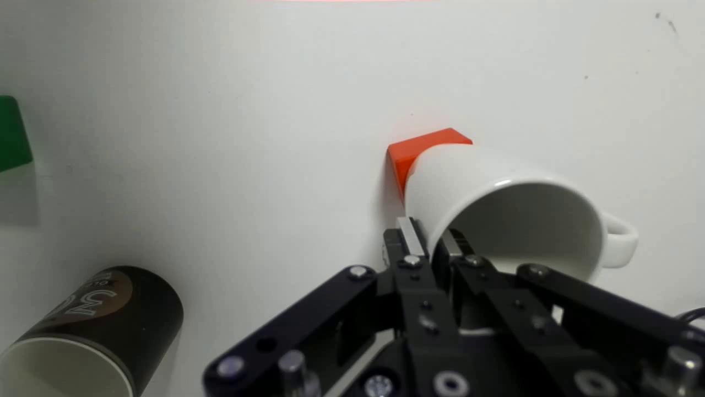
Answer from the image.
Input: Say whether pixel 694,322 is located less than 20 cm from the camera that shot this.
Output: no
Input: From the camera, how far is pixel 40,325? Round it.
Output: 25 cm
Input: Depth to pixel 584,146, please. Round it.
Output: 29 cm
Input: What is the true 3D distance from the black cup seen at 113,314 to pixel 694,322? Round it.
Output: 49 cm
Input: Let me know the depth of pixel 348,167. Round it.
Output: 29 cm
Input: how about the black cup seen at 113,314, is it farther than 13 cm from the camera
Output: yes
